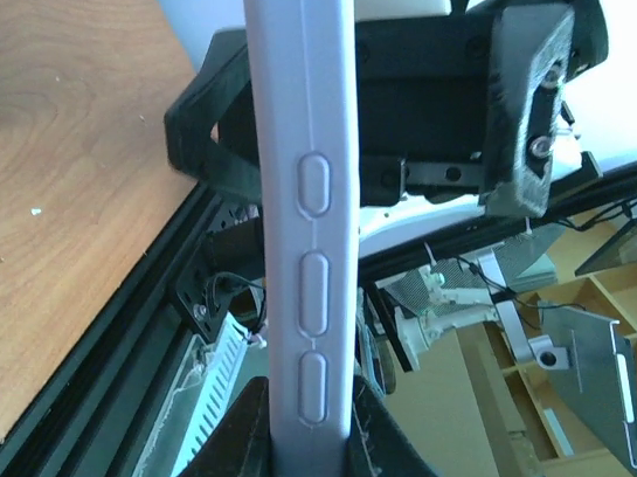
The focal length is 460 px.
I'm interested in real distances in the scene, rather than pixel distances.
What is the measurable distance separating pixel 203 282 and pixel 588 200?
62.4 centimetres

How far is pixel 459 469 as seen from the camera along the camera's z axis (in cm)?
299.1

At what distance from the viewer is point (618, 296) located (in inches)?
149.35

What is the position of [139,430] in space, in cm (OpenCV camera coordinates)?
(-12.1, 13.0, 30.4)

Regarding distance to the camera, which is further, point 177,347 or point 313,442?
point 177,347

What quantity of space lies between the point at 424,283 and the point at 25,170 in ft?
4.04

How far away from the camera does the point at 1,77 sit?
301 mm

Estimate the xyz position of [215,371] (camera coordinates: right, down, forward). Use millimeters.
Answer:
(-95, 122, 419)

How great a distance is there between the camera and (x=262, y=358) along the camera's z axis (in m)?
0.52

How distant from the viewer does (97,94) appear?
403 mm

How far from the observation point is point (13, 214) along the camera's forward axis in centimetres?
27.2

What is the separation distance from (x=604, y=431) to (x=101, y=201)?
2.379ft

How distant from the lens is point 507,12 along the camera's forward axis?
142 mm

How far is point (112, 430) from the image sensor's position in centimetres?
28.4

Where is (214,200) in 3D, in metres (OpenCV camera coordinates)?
(-0.128, -0.046, 0.555)

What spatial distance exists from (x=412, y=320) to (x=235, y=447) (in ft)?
4.79

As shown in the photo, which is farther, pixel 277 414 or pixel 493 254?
pixel 493 254

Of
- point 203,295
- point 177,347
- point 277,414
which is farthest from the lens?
point 203,295

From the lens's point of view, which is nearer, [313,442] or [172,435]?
[313,442]

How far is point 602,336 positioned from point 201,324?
0.54 m

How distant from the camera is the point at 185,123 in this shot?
0.381ft

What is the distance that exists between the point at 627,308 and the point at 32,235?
14.338 feet

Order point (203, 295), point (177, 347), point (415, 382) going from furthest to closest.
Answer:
point (415, 382), point (203, 295), point (177, 347)
